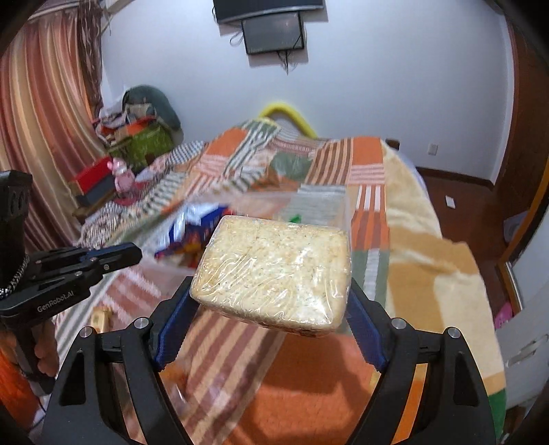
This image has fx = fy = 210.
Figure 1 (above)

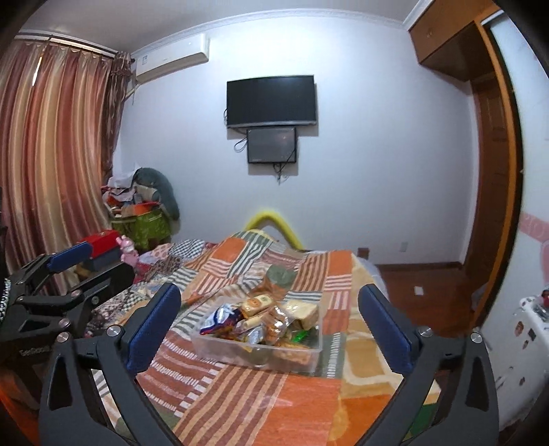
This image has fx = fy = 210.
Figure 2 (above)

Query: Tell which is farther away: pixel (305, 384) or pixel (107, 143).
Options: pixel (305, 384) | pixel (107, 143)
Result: pixel (107, 143)
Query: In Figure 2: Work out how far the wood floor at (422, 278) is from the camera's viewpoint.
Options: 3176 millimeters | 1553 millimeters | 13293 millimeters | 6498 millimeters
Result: 1553 millimeters
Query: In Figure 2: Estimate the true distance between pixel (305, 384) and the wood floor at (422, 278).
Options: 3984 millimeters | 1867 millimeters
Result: 1867 millimeters
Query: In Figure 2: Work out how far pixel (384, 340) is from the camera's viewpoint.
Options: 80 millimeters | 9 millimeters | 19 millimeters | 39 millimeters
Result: 80 millimeters
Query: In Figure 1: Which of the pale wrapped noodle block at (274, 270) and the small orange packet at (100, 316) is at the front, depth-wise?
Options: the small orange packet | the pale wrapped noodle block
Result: the pale wrapped noodle block
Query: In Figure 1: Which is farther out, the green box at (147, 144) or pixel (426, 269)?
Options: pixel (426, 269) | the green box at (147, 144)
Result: the green box at (147, 144)
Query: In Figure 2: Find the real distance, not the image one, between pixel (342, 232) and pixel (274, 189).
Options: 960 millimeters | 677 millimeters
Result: 677 millimeters
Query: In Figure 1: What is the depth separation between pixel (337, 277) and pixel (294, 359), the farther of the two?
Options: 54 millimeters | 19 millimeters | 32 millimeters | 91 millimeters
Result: 91 millimeters
